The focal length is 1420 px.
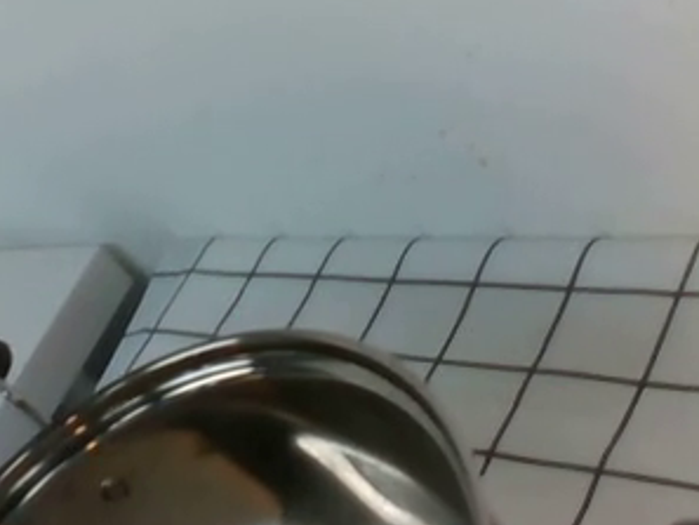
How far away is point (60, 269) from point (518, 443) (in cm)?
36.0

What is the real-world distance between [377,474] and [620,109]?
0.555 feet

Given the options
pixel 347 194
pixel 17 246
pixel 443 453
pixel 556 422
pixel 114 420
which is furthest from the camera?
pixel 17 246

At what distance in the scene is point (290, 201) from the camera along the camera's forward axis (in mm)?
694

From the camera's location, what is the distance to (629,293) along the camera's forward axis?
58.7 cm

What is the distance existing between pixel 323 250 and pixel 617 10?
0.780 feet

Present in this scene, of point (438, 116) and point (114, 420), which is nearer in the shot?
point (114, 420)

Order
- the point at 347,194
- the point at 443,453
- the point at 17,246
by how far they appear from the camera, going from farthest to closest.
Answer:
the point at 17,246 > the point at 347,194 > the point at 443,453

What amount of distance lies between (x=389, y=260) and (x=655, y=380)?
0.521ft

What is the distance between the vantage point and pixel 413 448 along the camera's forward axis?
442mm

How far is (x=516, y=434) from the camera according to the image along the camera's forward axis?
0.567 m

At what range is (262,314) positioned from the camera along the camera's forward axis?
695mm

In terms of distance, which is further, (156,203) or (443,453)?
(156,203)

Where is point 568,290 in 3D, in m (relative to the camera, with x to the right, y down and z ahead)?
(0.090, 0.012, 0.603)

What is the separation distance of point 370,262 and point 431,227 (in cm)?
3.6

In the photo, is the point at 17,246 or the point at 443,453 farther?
the point at 17,246

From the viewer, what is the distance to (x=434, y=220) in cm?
65.5

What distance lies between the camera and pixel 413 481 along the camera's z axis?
468mm

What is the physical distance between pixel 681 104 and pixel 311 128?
0.173 meters

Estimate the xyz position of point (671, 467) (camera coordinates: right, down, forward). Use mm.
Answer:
(113, 72, 521)

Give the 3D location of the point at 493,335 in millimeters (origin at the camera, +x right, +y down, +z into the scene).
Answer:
(60, 30, 606)

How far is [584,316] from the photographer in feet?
1.937

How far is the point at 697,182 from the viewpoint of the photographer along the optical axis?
21.99 inches
